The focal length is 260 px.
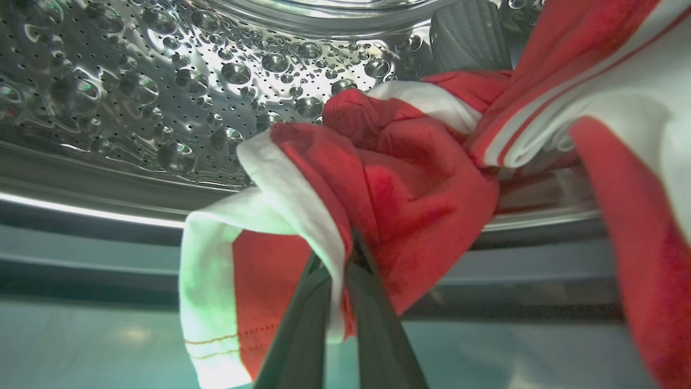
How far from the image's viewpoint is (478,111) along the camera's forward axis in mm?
159

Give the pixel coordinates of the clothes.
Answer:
(411, 179)

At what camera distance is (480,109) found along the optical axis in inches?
6.24

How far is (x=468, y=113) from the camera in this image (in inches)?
6.26

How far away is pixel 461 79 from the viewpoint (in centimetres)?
17.6
